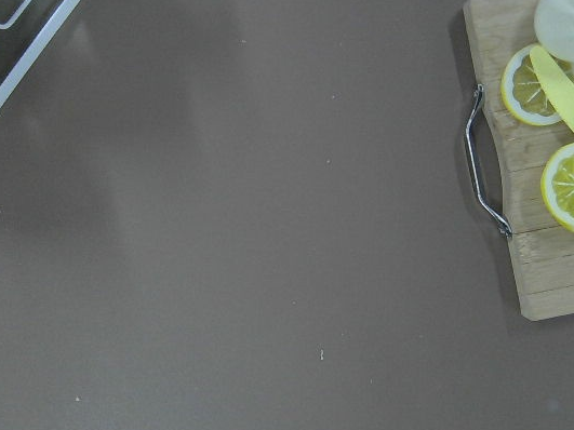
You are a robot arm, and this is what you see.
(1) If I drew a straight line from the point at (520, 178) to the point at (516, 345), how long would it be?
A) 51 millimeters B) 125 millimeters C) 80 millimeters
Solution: B
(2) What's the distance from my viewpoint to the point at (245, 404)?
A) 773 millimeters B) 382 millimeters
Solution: B
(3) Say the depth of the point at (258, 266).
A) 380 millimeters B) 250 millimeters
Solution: A
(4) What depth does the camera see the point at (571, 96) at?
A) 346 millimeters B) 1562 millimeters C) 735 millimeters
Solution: A
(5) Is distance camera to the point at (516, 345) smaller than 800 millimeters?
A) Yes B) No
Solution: A
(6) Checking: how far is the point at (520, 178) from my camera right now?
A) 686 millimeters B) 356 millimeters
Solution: B
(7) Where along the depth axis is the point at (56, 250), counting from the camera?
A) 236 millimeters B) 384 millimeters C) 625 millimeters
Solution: B
